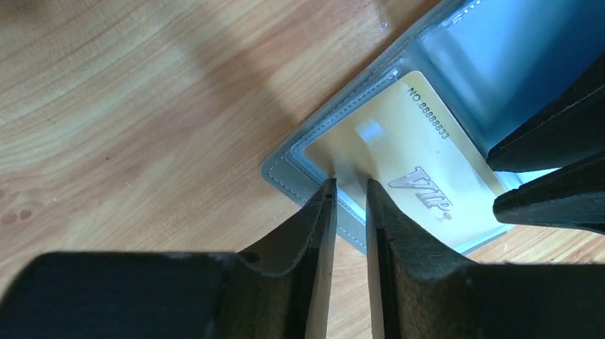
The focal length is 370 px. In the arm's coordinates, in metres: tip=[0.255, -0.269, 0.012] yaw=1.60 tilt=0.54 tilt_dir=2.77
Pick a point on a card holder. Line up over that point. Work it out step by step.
Card holder: at (502, 46)
Spot straight below the gripper: (348, 184)
Gap right in the image ≈ 0.055 m
Gap up in the image ≈ 0.056 m
Image right, in the arm's axes = (cos(yaw), sin(yaw)) = (cos(1.60), sin(1.60)) = (-0.029, 1.000)
Image up, in the arm's axes = (-sin(yaw), cos(yaw)) = (-1.000, -0.029)
Move = gap right × image right + gap up × image up = 0.055 × (-0.029, 1.000) + 0.056 × (-1.000, -0.029) = (-0.058, 0.053) m
Target = tip + move = (0.255, -0.269) + (-0.058, 0.053) = (0.197, -0.216) m
Length of the move = √((-0.058)² + 0.053²) = 0.079 m
Lined up to begin with (within 0.02 m)? 0.079 ≥ 0.02, so no
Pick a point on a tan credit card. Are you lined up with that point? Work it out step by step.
Tan credit card: at (400, 143)
Spot straight below the gripper: (348, 184)
Gap right in the image ≈ 0.019 m
Gap up in the image ≈ 0.018 m
Image right, in the arm's axes = (cos(yaw), sin(yaw)) = (cos(1.60), sin(1.60)) = (-0.029, 1.000)
Image up, in the arm's axes = (-sin(yaw), cos(yaw)) = (-1.000, -0.029)
Move = gap right × image right + gap up × image up = 0.019 × (-0.029, 1.000) + 0.018 × (-1.000, -0.029) = (-0.019, 0.018) m
Target = tip + move = (0.255, -0.269) + (-0.019, 0.018) = (0.236, -0.251) m
Length of the move = √((-0.019)² + 0.018²) = 0.026 m
Lined up (within 0.02 m)? 0.026 ≥ 0.02, so no
